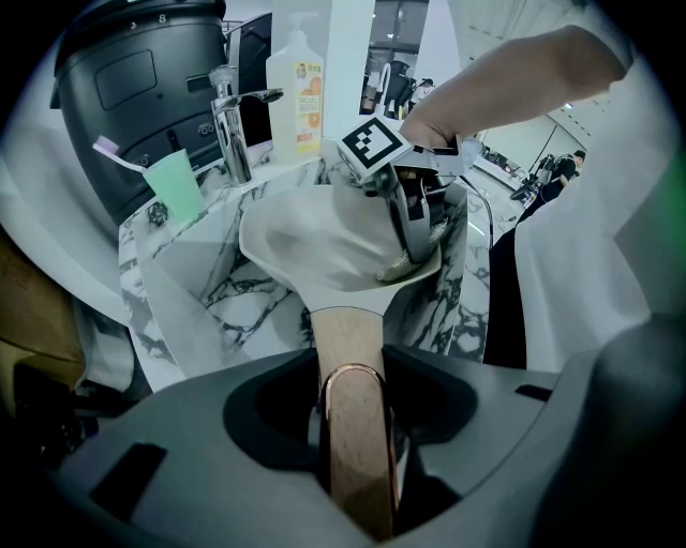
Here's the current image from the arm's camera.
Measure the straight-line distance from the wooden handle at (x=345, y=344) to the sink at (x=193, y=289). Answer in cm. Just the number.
29.6
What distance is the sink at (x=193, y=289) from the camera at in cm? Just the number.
22.5
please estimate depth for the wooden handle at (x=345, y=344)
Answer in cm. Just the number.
10.0
